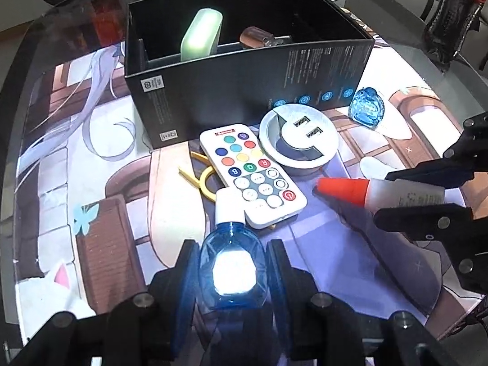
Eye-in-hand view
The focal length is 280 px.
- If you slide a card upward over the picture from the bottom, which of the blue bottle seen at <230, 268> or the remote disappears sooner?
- The blue bottle
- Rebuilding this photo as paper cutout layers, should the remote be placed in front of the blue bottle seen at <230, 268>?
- No
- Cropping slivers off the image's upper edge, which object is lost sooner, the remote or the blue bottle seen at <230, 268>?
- The remote
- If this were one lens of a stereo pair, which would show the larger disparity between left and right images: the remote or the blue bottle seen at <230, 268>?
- The blue bottle
